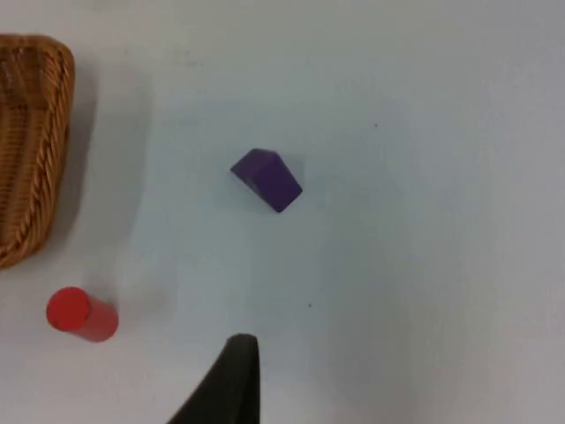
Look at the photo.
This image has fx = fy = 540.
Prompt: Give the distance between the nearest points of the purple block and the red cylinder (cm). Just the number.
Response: 13.5

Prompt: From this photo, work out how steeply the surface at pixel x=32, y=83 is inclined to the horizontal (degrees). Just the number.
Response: 68

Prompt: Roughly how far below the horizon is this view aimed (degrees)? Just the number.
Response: 66

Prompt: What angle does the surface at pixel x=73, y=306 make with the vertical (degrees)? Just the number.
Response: 89

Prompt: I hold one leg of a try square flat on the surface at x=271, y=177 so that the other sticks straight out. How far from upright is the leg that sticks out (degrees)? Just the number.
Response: 56

